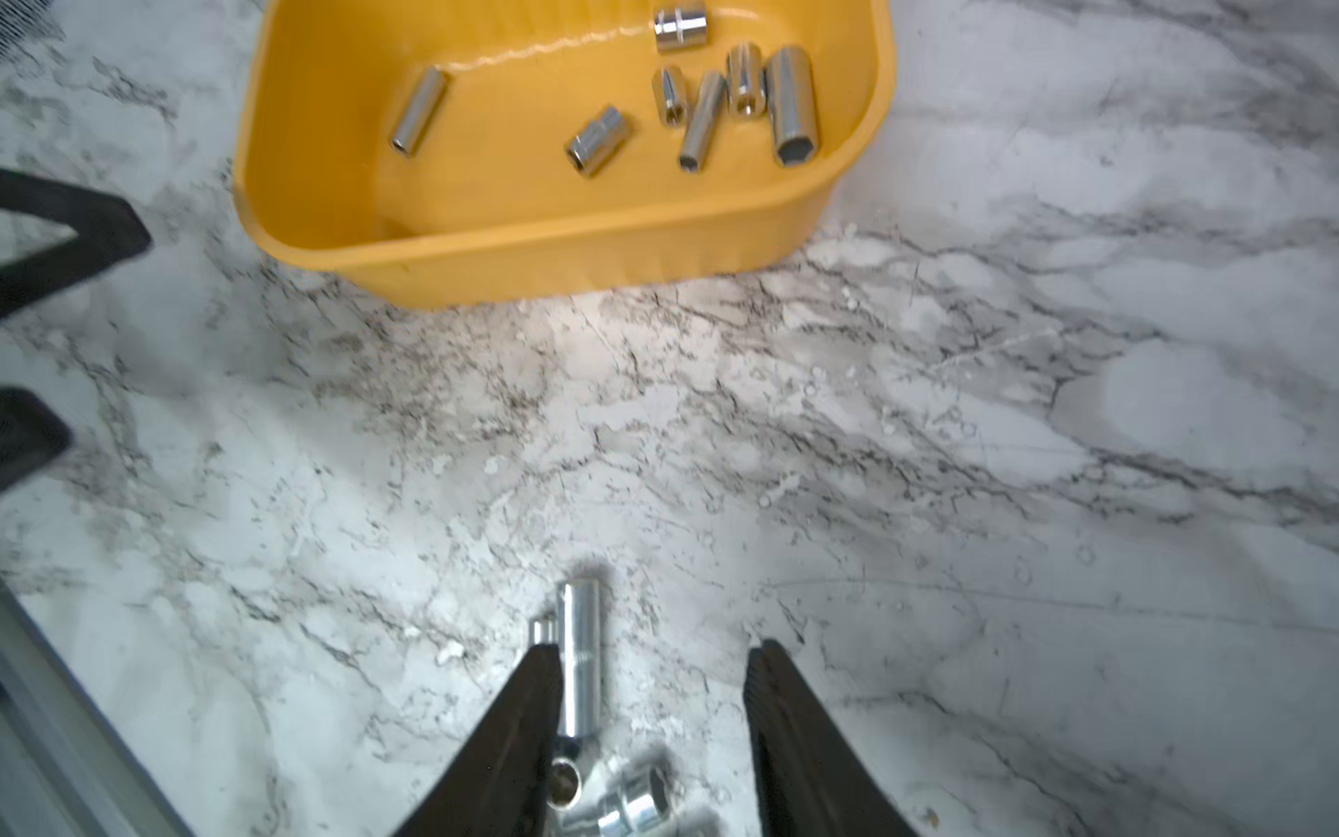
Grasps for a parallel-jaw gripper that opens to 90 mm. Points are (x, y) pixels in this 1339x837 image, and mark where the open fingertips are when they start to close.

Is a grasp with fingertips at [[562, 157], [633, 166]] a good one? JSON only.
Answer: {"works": true}

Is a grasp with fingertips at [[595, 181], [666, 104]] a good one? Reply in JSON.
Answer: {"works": false, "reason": "blocked"}

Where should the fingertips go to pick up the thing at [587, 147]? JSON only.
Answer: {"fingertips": [[574, 126], [636, 176]]}

